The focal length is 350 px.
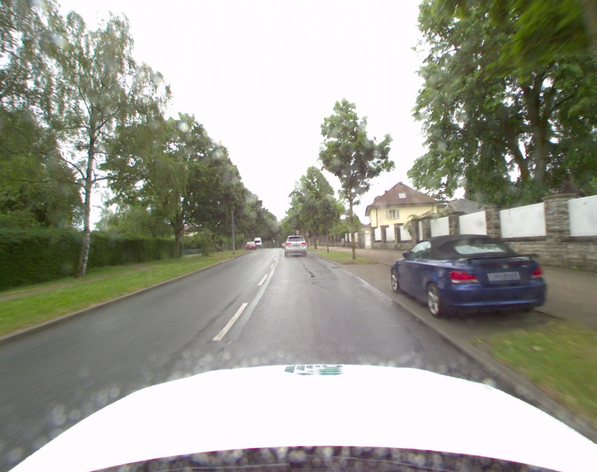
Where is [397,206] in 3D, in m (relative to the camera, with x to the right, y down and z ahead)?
(16.66, -4.91, 58.52)

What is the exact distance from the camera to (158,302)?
27.9ft

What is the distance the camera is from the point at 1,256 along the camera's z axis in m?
15.6

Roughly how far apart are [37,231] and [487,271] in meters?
21.7

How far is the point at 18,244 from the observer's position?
1667cm

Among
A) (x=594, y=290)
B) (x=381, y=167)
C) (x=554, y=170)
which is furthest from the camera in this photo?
(x=554, y=170)

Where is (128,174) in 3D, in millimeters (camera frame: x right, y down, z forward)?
(-8817, -3133, 18661)

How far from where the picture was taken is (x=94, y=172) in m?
20.5

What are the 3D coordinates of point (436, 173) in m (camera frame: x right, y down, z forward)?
(8.65, -3.85, 21.78)

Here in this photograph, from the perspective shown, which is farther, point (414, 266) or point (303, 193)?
point (303, 193)

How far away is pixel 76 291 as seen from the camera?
32.6ft

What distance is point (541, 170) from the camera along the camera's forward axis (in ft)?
68.0

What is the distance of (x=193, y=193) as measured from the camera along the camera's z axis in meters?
30.4

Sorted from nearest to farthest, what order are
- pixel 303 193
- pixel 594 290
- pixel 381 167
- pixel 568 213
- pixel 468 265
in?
1. pixel 468 265
2. pixel 594 290
3. pixel 568 213
4. pixel 381 167
5. pixel 303 193

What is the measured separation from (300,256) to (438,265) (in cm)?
2176

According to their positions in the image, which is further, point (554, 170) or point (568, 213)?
point (554, 170)

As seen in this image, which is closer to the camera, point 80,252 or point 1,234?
point 1,234

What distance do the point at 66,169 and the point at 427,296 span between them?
1484 centimetres

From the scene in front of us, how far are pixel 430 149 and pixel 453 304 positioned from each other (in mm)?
18803

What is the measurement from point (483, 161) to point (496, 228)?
35.5 feet

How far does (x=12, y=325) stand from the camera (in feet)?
20.0

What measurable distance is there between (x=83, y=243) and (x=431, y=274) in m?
18.3

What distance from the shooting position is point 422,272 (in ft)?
21.9
